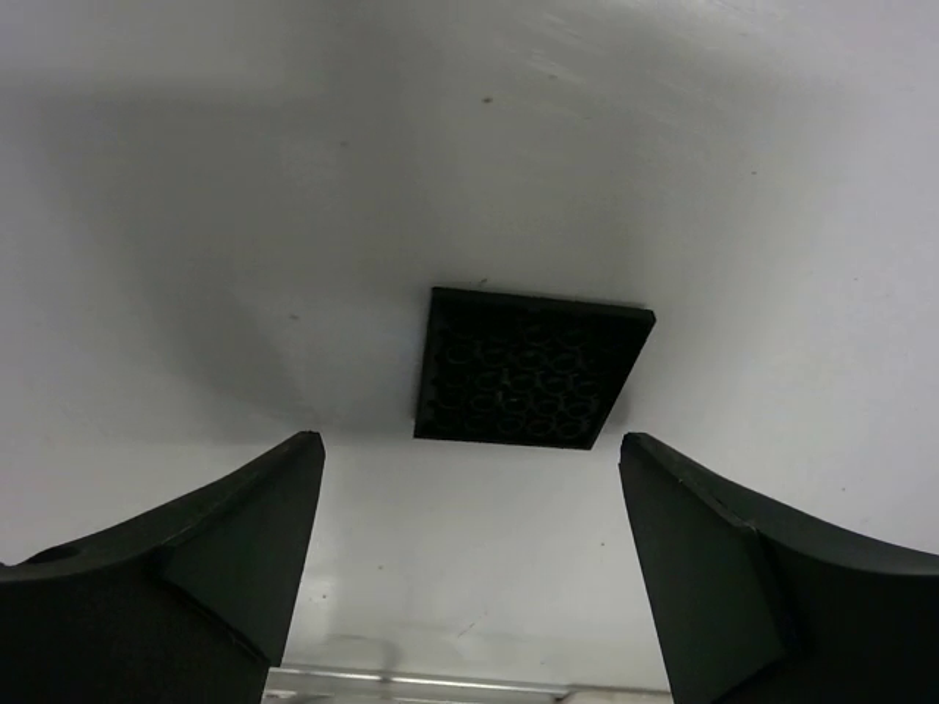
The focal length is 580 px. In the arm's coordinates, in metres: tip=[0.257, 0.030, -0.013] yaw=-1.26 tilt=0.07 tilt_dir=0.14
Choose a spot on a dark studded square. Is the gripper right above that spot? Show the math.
Dark studded square: at (523, 370)
Where the gripper would land: (469, 440)
Offset right in the image: about 0.012 m
Offset up in the image: about 0.024 m
Image right, in the arm's axes = (cos(yaw), sin(yaw)) = (cos(-1.26), sin(-1.26)) = (0.306, -0.952)
Image up, in the arm's axes = (-sin(yaw), cos(yaw)) = (0.952, 0.306)
Move = offset right * image right + offset up * image up = 0.012 * (0.306, -0.952) + 0.024 * (0.952, 0.306) = (0.027, -0.004) m
New position = tip + move = (0.257, 0.030) + (0.027, -0.004) = (0.284, 0.026) m
Distance to move = sqrt(0.027^2 + (-0.004)^2) = 0.027 m
Lined up (within 0.02 m)? 0.027 >= 0.02, so no
